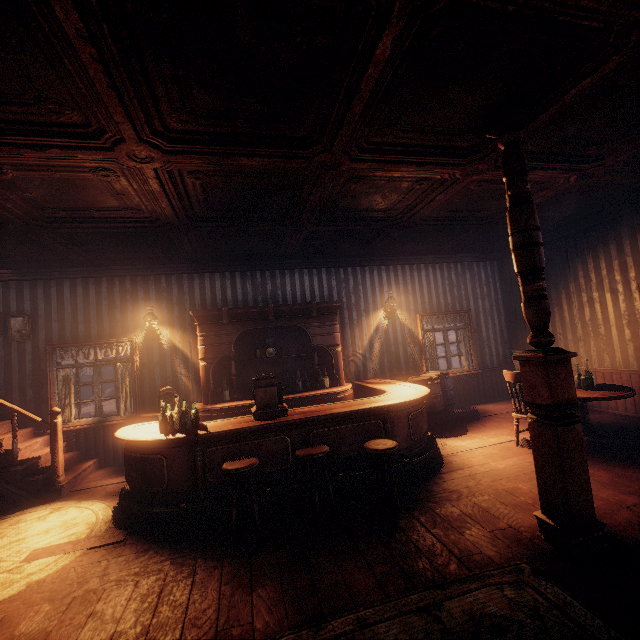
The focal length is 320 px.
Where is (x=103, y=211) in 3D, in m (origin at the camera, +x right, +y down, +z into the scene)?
(-2.83, -1.42, 4.18)

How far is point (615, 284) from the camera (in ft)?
20.3

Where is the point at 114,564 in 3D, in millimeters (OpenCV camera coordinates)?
(-2019, 2403, 3145)

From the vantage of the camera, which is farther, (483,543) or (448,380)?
(448,380)

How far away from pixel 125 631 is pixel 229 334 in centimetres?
476

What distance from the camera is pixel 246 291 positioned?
284 inches

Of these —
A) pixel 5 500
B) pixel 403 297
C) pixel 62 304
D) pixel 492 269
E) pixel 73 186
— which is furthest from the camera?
pixel 492 269

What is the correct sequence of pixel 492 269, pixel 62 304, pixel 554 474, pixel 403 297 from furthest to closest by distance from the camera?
pixel 492 269, pixel 403 297, pixel 62 304, pixel 554 474

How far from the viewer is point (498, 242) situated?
25.4 feet

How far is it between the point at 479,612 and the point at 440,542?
0.83 meters

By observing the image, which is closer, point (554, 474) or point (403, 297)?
point (554, 474)

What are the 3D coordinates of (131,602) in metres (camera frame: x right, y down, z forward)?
(-1.55, 2.32, 2.62)

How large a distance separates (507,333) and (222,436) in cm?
797

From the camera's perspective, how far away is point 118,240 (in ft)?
17.1

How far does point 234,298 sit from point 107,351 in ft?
8.84

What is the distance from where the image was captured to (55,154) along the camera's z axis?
2990 mm

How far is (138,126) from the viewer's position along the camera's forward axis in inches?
108

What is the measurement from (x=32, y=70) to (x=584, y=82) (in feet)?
14.0

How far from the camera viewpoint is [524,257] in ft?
9.59

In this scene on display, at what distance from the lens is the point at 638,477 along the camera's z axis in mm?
3789

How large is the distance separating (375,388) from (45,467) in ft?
19.0

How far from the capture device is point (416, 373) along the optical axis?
8.01m
